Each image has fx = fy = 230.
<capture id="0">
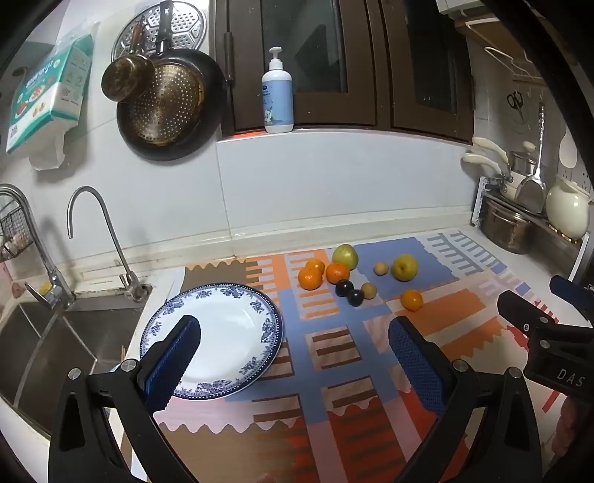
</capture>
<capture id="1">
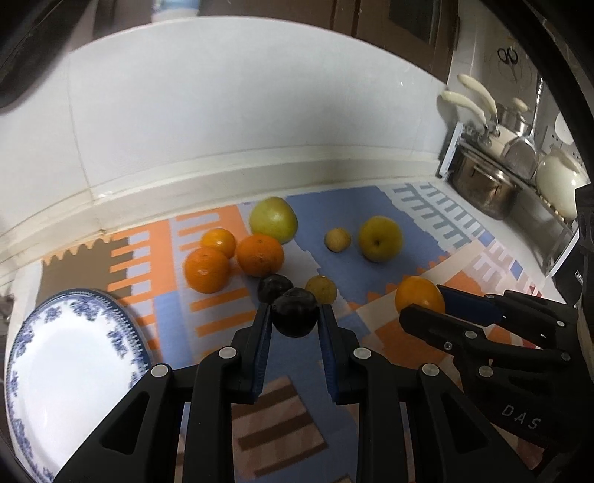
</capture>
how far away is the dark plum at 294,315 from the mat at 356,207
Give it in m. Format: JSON {"result_m": 0.235}
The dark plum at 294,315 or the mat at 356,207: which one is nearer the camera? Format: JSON {"result": "dark plum"}
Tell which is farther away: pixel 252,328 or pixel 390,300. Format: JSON {"result": "pixel 390,300"}
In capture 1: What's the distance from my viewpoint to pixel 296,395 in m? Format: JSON {"result_m": 0.136}
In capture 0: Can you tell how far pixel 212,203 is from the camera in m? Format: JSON {"result_m": 0.436}
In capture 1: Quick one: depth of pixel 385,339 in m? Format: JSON {"result_m": 0.173}
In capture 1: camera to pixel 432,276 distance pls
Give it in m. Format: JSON {"result_m": 0.233}
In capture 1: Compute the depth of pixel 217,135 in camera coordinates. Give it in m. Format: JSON {"result_m": 0.244}
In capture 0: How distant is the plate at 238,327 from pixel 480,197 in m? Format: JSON {"result_m": 0.724}
